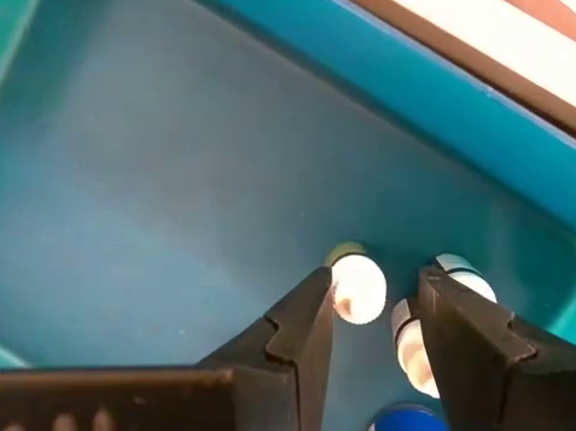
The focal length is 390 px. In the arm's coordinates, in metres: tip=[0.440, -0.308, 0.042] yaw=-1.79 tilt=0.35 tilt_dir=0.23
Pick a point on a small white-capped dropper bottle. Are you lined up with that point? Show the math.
Small white-capped dropper bottle: at (356, 286)
Going straight down, the gripper lands at: (378, 279)
Gap right in the image: about -0.007 m
Gap up in the image: about -0.002 m
Image right, in the arm's axes = (cos(yaw), sin(yaw)) = (cos(-1.79), sin(-1.79)) = (-0.217, -0.976)
Image up, in the arm's axes = (-sin(yaw), cos(yaw)) = (0.976, -0.217)
Move = gap right * image right + gap up * image up = -0.007 * (-0.217, -0.976) + (-0.002) * (0.976, -0.217) = (0.000, 0.007) m
New position = tip + move = (0.440, -0.308) + (0.000, 0.007) = (0.440, -0.301) m
Length of the move = sqrt(0.000^2 + 0.007^2) = 0.007 m
Lined up (within 0.02 m)? 0.007 < 0.02, so yes
